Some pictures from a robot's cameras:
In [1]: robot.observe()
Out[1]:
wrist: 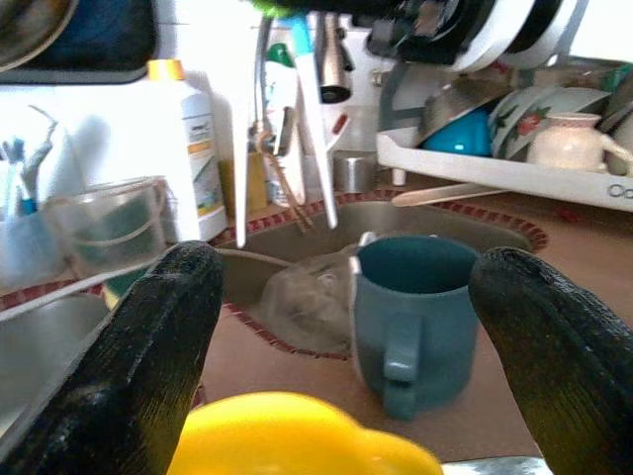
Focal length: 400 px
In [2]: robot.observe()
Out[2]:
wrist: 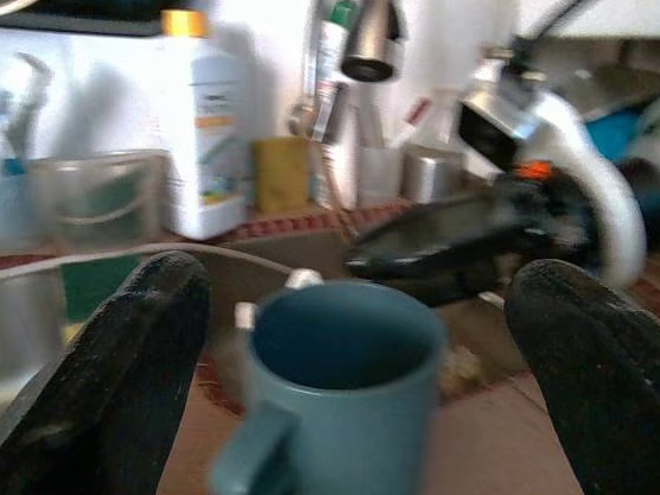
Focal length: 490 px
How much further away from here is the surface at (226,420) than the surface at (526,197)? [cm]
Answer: 7.6 centimetres behind.
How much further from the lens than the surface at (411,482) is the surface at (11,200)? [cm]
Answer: By about 25.2 centimetres.
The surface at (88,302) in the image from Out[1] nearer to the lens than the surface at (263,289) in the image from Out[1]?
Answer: Yes.
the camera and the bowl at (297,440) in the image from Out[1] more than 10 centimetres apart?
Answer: Yes.
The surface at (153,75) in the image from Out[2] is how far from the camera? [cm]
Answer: Depth: 46.9 centimetres.
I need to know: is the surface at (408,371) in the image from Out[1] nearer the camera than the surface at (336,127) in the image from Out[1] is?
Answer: Yes.
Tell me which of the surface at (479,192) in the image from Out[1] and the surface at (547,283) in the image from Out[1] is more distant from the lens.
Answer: That's the surface at (479,192) in the image from Out[1].
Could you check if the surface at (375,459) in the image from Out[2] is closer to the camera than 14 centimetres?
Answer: No.
